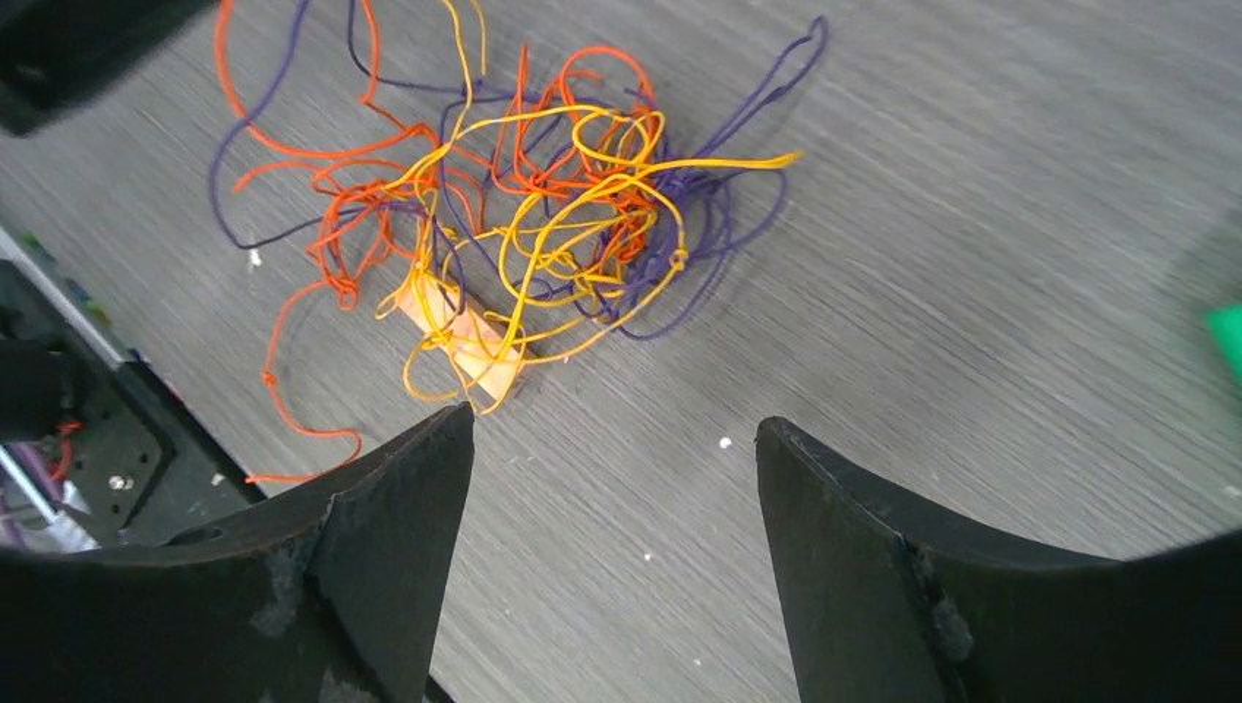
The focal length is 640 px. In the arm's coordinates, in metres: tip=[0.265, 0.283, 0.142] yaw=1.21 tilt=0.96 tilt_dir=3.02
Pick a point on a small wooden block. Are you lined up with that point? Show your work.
Small wooden block: pixel (472, 328)
Going straight down, the gripper lands at: (714, 403)
Offset right in the image ≈ -0.109 m
Offset up in the image ≈ 0.033 m
Image right, in the arm's axes = (cos(yaw), sin(yaw)) = (cos(1.21), sin(1.21)) = (0.353, 0.936)
Image up, in the arm's axes = (-sin(yaw), cos(yaw)) = (-0.936, 0.353)
Move = offset right × image right + offset up × image up = -0.109 × (0.353, 0.936) + 0.033 × (-0.936, 0.353) = (-0.069, -0.090) m
Goal = tip + move = (0.265, 0.283) + (-0.069, -0.090) = (0.196, 0.193) m
Distance to move = √((-0.069)² + (-0.090)²) = 0.113 m
Lined up (within 0.02 m)? 0.113 ≥ 0.02, so no
